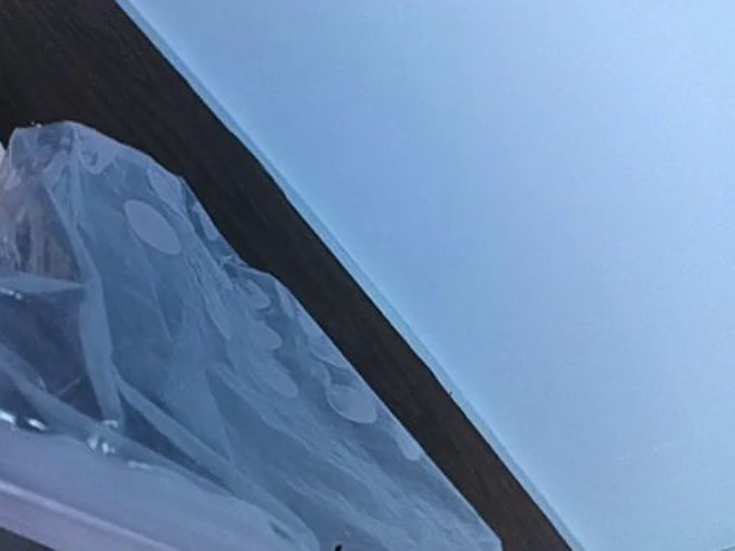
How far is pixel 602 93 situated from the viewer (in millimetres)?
360

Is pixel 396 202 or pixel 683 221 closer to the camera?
pixel 683 221

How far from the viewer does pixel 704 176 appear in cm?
34.8

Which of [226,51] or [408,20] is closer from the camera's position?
[408,20]

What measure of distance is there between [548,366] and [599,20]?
30.8 cm

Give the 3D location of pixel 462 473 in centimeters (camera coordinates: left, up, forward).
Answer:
(-9.0, -18.2, 45.8)

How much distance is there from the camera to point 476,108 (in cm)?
40.9

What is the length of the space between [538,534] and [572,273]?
279mm

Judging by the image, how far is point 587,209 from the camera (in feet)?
1.321

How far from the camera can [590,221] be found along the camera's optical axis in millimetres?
405

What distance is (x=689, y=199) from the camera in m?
0.360

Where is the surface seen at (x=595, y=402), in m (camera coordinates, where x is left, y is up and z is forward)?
(-0.223, -0.119, 0.467)

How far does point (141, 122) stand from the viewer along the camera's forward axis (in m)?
0.411

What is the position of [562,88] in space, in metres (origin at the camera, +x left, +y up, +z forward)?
(-0.153, 0.145, 0.373)

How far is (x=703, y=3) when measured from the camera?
29.6 centimetres

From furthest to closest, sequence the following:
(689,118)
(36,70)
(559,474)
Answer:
1. (559,474)
2. (36,70)
3. (689,118)

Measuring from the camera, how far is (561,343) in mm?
460

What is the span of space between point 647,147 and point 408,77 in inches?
7.99

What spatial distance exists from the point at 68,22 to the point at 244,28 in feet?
0.577

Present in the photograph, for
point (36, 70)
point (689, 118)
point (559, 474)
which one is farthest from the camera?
point (559, 474)

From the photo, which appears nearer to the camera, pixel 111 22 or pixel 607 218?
pixel 607 218

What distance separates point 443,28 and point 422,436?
0.346 m

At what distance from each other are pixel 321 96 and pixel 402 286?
19.5 centimetres
